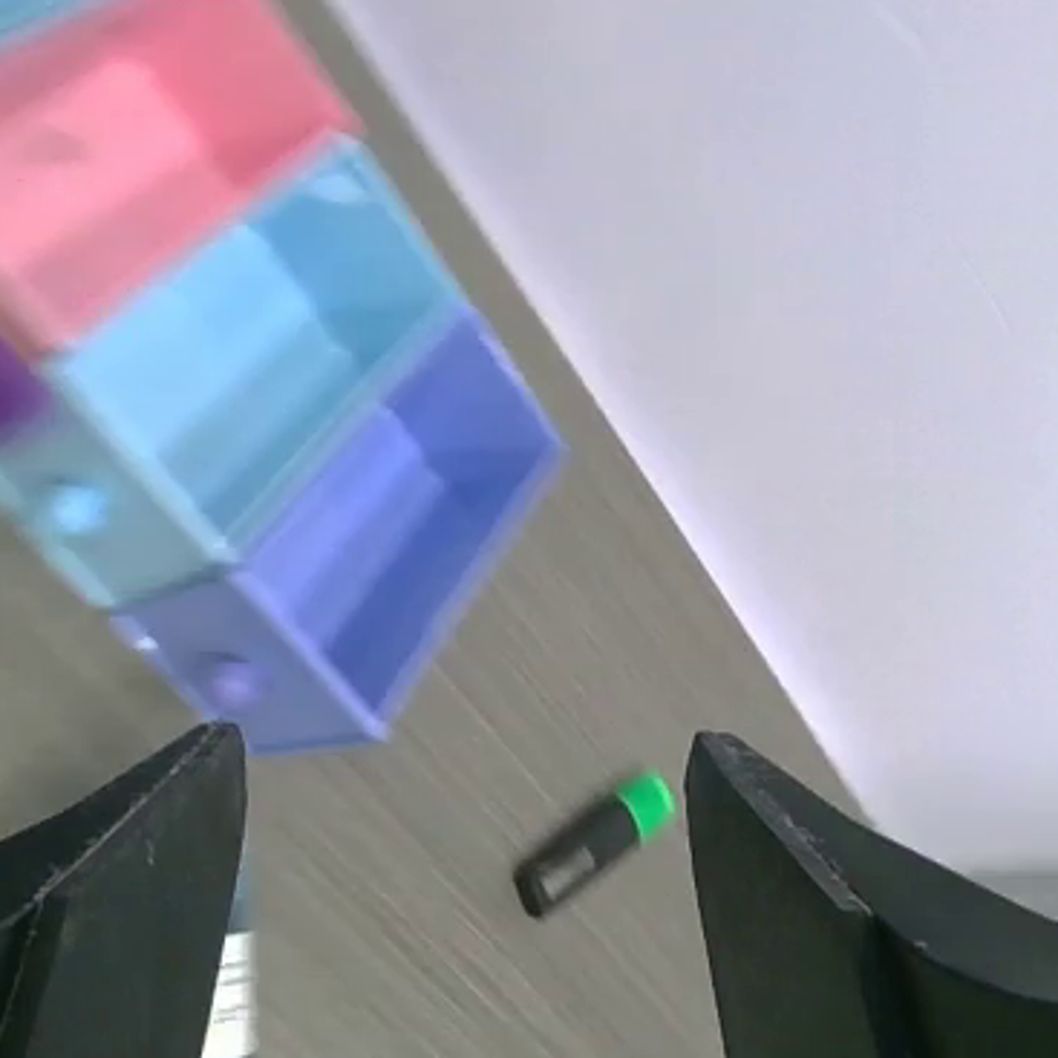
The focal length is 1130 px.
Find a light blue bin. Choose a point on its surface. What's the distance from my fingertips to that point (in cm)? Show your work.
Where the fingertips would meet: pixel (461, 752), depth ≈ 14.9 cm
Light blue bin: pixel (200, 407), depth ≈ 42.8 cm
Forward = object depth − fingertip depth = 42.8 − 14.9 = 27.9 cm
Right of the fingertips ≈ -10.4 cm
Down from the fingertips ≈ -9.7 cm
Straight-line distance = √(forward² + right² + down²) = √(27.9² + (-10.4)² + (-9.7)²) = 31.3 cm
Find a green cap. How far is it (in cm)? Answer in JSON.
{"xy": [647, 797], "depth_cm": 55.2}
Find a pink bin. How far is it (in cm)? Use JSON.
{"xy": [59, 171], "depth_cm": 40.4}
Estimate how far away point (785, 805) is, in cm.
11.3
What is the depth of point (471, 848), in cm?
48.4
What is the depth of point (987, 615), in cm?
61.4
